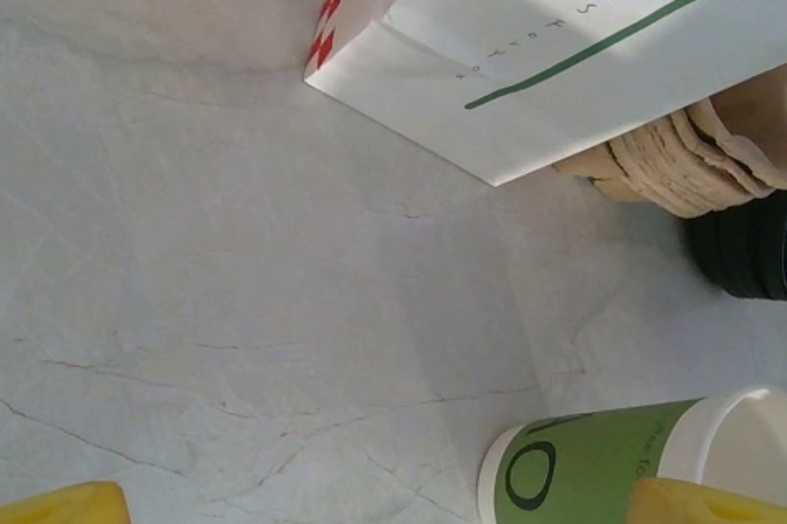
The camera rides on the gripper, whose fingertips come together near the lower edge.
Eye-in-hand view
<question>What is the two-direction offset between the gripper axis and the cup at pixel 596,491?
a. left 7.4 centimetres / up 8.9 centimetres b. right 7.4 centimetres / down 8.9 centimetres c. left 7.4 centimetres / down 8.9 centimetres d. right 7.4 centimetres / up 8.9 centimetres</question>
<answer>b</answer>
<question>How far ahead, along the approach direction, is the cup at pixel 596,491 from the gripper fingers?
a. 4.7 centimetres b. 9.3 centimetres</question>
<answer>b</answer>
